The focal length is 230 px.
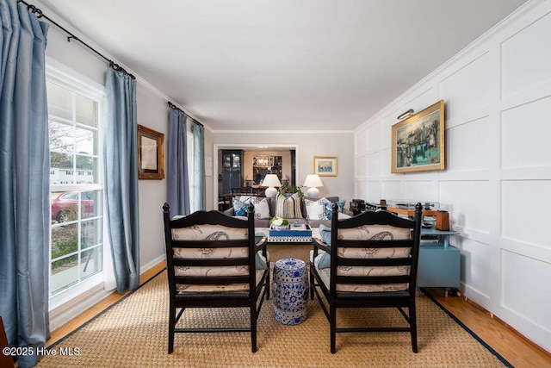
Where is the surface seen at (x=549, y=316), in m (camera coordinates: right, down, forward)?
(1.88, 0.91, 1.55)

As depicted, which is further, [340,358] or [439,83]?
[439,83]

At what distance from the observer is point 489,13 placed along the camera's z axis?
67.6 inches

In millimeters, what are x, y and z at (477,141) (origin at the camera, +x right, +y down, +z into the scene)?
(1885, -394, 2115)

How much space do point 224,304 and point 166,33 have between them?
221cm

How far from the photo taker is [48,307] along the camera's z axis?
173 cm

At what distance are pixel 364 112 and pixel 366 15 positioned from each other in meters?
2.72

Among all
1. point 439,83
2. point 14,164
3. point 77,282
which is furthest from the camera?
point 439,83

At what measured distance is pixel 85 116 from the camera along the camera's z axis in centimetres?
220

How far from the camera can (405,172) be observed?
10.8 feet

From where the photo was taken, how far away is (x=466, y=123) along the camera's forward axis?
88.3 inches

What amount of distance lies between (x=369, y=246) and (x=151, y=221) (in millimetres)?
2826

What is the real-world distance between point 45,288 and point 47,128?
1.14m

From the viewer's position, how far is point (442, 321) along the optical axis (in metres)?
1.88

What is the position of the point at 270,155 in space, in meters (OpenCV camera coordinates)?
(-0.19, -1.12, 8.95)

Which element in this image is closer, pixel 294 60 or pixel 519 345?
pixel 519 345

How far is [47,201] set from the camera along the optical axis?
1646 mm

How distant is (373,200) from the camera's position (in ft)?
15.0

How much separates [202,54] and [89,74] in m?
1.04

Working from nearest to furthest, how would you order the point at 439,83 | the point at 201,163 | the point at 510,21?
the point at 510,21 < the point at 439,83 < the point at 201,163

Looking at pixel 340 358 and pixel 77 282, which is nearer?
pixel 340 358

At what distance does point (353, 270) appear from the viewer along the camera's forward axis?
1498 mm

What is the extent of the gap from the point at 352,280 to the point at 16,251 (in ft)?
7.03
